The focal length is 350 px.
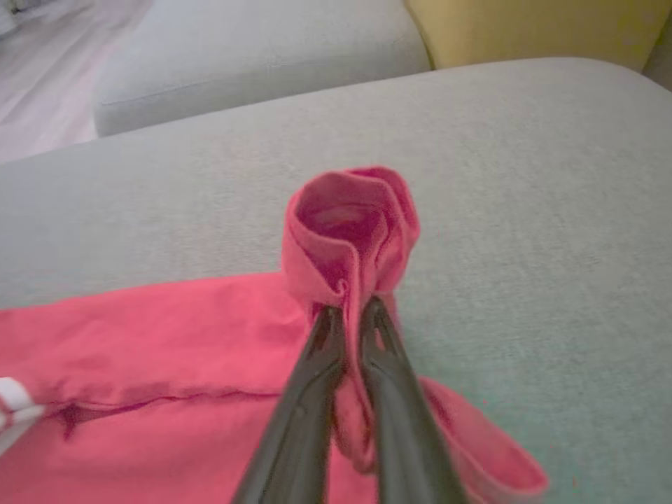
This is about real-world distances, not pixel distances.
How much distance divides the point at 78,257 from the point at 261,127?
7.38 inches

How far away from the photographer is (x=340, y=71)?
1.742ft

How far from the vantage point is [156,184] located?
29.5 centimetres

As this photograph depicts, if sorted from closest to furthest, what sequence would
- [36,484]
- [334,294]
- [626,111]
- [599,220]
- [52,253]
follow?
[334,294]
[36,484]
[599,220]
[52,253]
[626,111]

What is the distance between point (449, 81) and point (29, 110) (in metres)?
1.893

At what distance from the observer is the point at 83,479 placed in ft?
0.493

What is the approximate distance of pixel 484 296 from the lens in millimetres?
186

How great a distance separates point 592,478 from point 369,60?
55.3 cm

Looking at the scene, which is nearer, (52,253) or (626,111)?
(52,253)

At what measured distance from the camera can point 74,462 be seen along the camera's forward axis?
6.01 inches

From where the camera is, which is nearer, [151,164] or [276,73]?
[151,164]

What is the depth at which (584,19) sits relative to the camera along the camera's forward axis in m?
0.448

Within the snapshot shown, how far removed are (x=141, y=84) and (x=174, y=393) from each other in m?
0.554

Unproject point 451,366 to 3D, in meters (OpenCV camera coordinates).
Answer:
(0.058, 0.057, 0.167)

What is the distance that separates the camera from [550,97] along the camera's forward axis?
306 mm

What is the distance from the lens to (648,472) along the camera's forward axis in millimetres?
128

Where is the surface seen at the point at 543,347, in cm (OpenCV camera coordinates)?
(10.4, 4.8, 16.5)

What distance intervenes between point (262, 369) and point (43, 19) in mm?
3678

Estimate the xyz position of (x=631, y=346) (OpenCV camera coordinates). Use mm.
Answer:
(147, 46, 160)

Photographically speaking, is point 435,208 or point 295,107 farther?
point 295,107

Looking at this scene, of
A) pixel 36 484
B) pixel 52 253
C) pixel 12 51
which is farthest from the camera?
pixel 12 51

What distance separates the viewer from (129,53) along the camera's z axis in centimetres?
61.4

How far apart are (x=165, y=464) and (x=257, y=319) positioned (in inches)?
3.03
